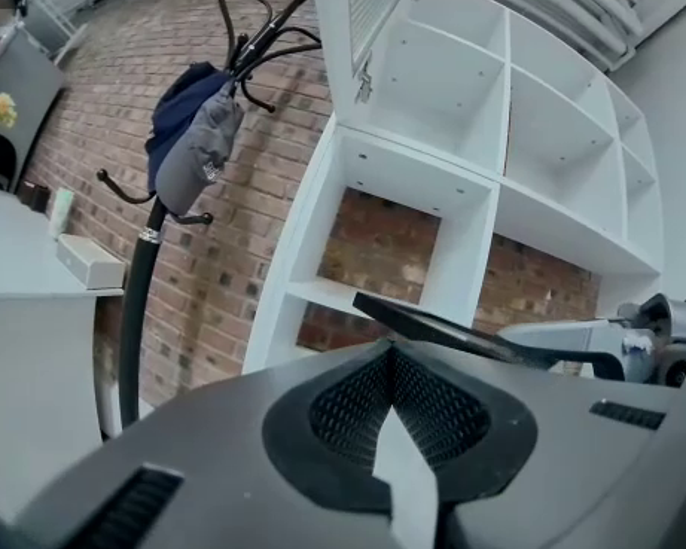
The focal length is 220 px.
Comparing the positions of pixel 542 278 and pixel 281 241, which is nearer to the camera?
pixel 281 241

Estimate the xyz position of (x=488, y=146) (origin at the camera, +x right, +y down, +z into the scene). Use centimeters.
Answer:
(28.2, -24.9, 33.5)

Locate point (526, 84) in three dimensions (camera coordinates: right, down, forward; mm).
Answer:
(426, -453, 304)

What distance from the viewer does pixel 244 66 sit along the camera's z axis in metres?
0.387

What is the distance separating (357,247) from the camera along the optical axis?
0.635 m

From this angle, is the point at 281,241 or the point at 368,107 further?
the point at 368,107

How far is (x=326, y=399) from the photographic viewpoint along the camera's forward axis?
0.244 ft

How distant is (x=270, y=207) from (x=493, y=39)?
88.1 centimetres

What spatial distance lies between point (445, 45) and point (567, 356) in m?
0.624

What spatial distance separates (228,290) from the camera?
663mm

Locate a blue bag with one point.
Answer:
(167, 124)

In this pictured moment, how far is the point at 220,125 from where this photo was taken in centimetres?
38.8

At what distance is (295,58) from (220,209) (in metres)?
0.629

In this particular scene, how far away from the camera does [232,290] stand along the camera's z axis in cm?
66.2

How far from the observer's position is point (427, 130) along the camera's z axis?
54.5 cm

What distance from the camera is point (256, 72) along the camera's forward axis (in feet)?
2.090

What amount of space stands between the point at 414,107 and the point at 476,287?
578 millimetres

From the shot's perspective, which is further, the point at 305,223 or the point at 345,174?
the point at 345,174
